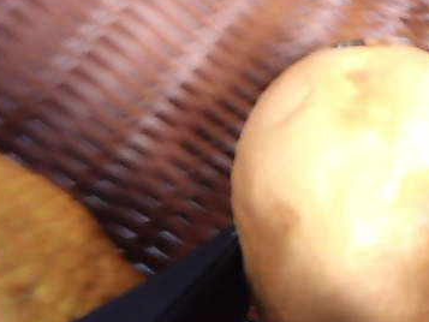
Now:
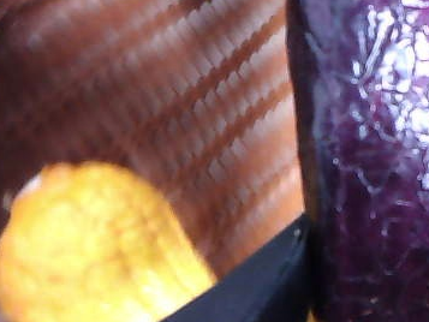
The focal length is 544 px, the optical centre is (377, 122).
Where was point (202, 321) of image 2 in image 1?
on the gripper
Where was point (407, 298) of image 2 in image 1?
moved
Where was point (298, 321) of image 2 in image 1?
on the gripper
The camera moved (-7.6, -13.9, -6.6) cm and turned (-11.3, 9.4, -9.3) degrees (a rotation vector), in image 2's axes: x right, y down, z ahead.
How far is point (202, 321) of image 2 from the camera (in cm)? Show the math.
Same point in image 1: it moves with the camera, so can't triangulate
Depth ≈ 7.7 cm
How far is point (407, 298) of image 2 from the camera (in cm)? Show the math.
Same point in image 1: it moved, so can't triangulate
Depth ≈ 10.8 cm
